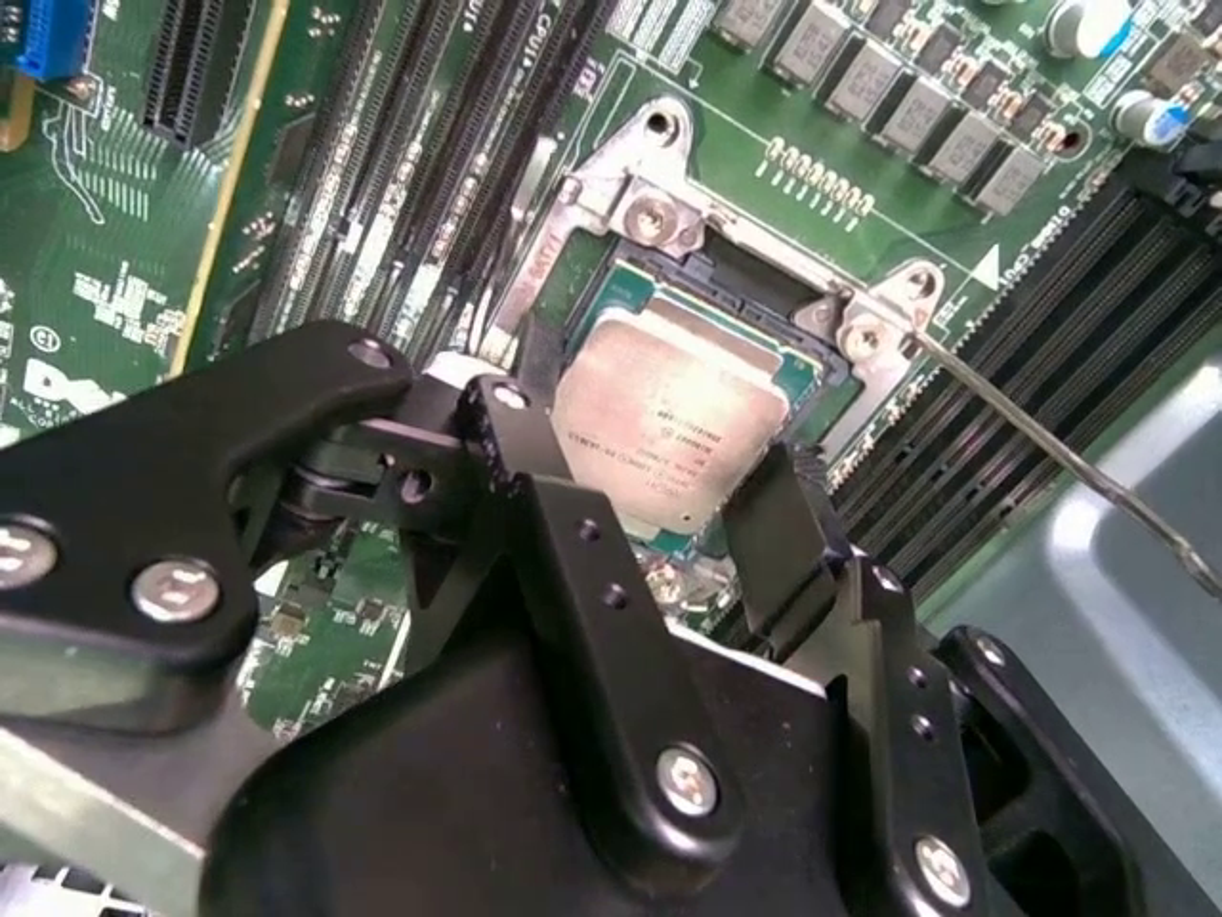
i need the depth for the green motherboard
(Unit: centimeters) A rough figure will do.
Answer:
13 cm
